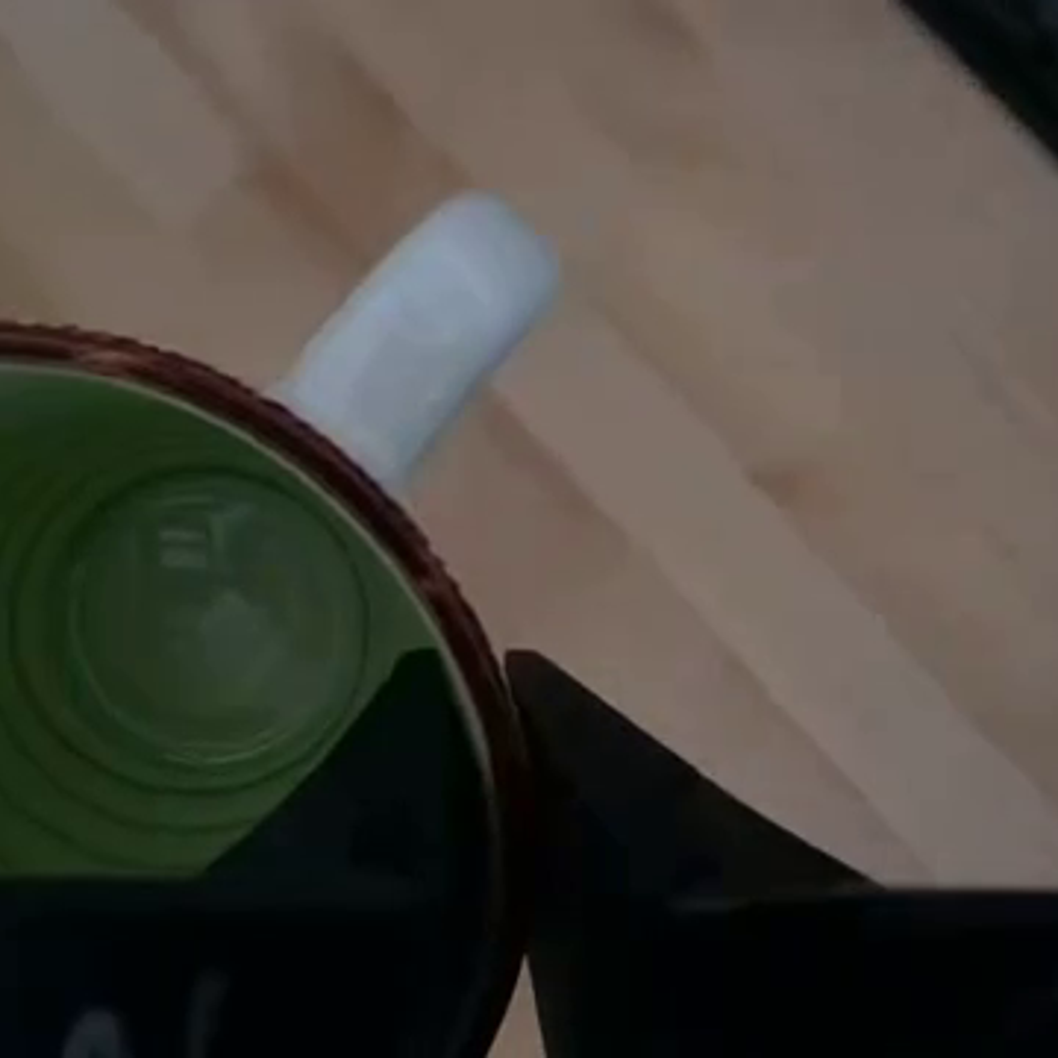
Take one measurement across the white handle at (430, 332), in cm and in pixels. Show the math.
Actual span ≈ 1.6 cm
Endpoints: (366, 281), (485, 377)
Span in the image = √((485 - 366)² + (377 - 281)²) = 153 px
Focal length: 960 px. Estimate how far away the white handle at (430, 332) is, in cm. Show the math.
Distance = focal length · actual span / span in the image = 960 · 1.6 / 153 = 10.0 cm
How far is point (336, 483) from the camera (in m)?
0.081
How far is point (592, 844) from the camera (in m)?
0.068
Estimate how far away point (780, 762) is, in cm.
34.1
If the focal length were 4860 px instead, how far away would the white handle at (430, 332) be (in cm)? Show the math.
Distance = focal length · actual span / span in the image = 4860 · 1.6 / 153 = 50.8 cm
